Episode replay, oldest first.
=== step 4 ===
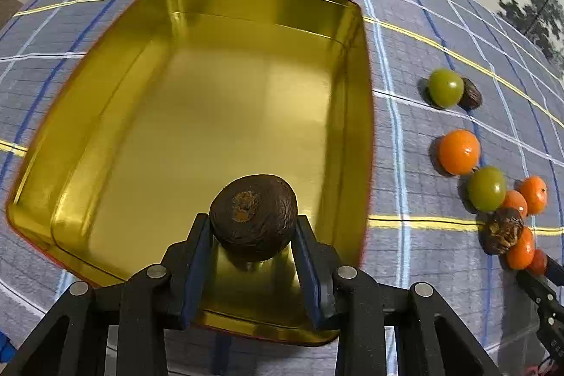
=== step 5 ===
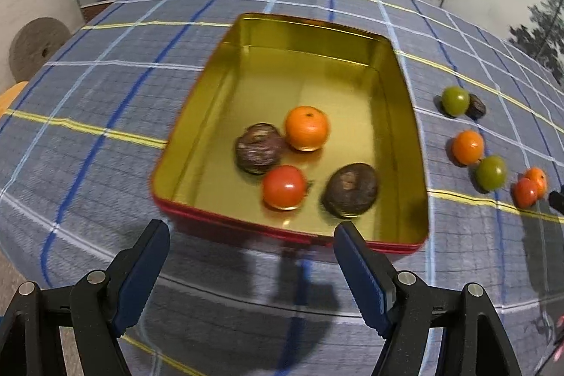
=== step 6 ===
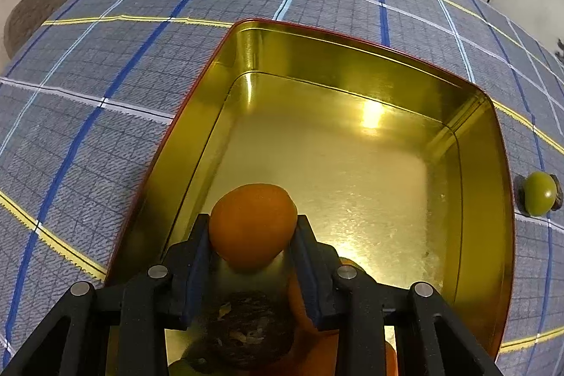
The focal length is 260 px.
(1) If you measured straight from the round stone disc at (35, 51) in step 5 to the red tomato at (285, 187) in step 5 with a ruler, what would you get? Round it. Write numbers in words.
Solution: one hundred sixty-one centimetres
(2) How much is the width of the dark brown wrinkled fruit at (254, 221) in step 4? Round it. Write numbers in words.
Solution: four centimetres
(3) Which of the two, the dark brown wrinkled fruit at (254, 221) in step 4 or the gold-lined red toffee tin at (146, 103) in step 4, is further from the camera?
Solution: the gold-lined red toffee tin
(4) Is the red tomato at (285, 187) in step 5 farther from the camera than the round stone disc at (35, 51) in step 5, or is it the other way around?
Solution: the round stone disc
